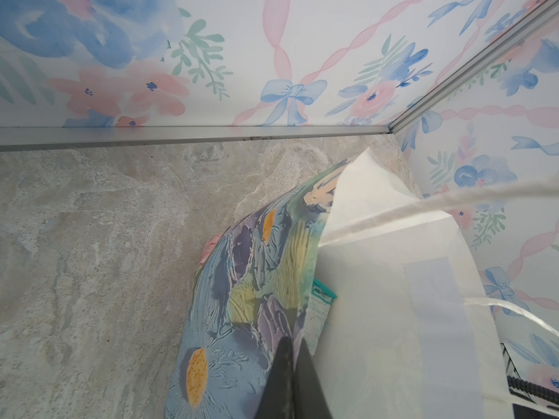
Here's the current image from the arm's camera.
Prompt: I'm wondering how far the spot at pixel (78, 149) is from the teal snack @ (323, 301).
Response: The distance is about 34.6 cm.

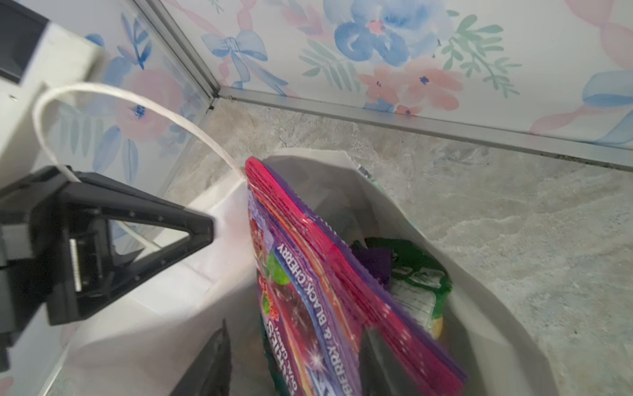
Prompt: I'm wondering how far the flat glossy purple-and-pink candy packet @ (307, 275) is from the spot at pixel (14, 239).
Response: The distance is about 12.0 cm.

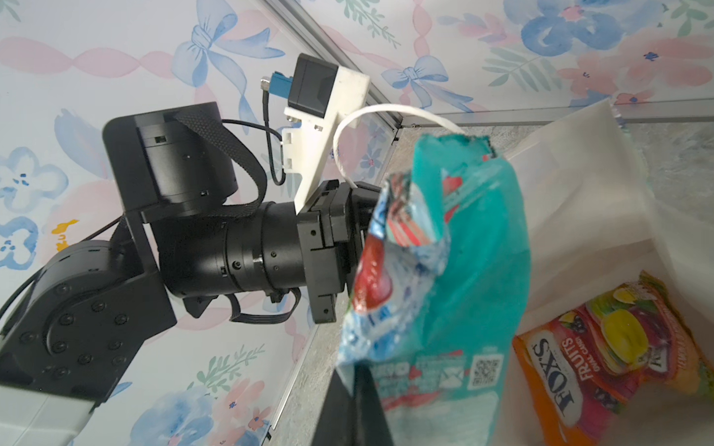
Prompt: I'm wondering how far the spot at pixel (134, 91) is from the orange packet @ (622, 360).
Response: The distance is about 63.8 cm.

